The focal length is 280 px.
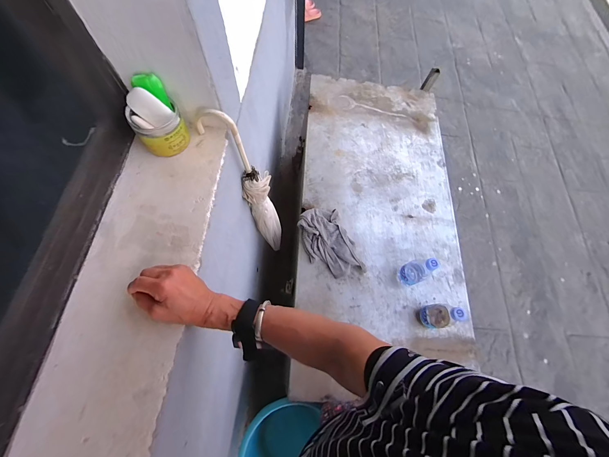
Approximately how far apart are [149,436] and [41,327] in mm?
214

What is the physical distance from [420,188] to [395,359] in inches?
34.22

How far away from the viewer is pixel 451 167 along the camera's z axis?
1.827m

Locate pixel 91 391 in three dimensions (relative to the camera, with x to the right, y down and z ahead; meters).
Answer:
(-0.295, 0.226, 0.382)

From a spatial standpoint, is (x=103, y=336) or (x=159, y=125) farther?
(x=159, y=125)

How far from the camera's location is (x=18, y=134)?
339mm

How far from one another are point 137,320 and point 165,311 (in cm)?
7.0

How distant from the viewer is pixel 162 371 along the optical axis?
39.5cm

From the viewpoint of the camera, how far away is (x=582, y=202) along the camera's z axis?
2.098 meters

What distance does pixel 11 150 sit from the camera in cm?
33.3

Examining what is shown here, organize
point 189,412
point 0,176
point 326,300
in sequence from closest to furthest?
point 0,176 → point 189,412 → point 326,300

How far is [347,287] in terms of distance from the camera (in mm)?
872

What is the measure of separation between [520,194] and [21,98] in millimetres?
2400

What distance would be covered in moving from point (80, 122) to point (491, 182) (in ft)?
7.064

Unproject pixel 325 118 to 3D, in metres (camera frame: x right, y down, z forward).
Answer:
(0.083, -0.440, 1.104)

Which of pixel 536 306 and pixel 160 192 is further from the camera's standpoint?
pixel 536 306

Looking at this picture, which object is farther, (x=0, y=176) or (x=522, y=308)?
(x=522, y=308)

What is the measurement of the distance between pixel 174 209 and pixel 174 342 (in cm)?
21.9

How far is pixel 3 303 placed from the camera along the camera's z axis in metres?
0.336

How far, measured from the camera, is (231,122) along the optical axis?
1.693 ft

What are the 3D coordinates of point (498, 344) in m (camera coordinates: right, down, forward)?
(1.087, 0.650, 1.546)

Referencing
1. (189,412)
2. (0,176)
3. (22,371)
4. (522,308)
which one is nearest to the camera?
(0,176)

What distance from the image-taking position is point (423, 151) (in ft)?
3.669
